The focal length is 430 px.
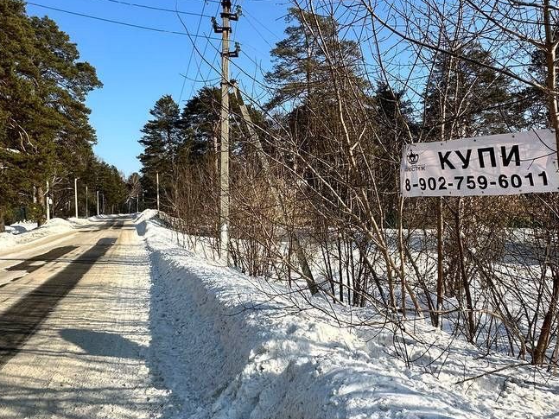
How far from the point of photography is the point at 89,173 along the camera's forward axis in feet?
235

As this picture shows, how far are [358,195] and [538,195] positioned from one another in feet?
5.08

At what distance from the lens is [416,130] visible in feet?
14.6

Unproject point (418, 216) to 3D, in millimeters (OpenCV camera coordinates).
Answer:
(1728, 86, 5261)

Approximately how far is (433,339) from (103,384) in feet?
9.89

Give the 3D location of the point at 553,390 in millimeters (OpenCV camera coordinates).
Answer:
(1799, 1191, 2685)

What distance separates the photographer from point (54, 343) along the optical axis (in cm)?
527

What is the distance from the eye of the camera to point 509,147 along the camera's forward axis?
2.80 metres

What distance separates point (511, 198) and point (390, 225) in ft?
4.34

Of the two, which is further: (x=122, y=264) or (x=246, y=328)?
(x=122, y=264)

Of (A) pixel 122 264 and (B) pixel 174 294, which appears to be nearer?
(B) pixel 174 294

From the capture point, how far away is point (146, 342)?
17.6 feet

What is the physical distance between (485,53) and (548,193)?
140 centimetres

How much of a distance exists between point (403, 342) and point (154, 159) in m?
52.5

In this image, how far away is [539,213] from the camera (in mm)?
3811

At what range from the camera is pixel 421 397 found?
2313 mm

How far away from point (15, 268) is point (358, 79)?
11.7 meters

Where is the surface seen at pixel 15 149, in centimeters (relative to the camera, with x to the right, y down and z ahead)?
(-1408, -317, 2457)

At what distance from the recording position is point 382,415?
2106 millimetres

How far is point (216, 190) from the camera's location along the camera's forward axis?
10307 millimetres

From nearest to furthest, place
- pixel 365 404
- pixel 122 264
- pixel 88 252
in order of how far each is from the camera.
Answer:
pixel 365 404 → pixel 122 264 → pixel 88 252

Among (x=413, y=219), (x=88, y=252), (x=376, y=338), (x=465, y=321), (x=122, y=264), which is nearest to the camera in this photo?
(x=376, y=338)

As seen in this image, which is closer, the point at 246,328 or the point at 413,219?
the point at 246,328
